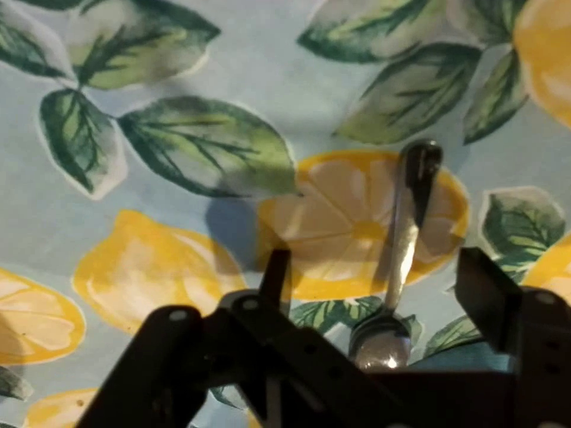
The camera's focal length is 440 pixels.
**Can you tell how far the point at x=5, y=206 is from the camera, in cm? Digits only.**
13.7

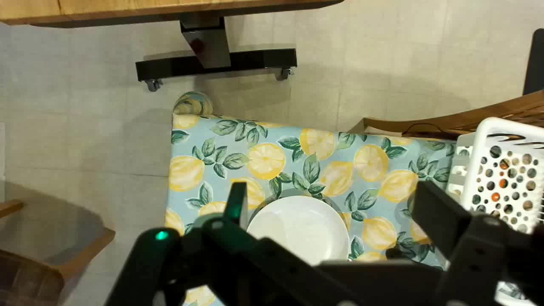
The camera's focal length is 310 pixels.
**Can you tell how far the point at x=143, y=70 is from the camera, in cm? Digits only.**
123.4

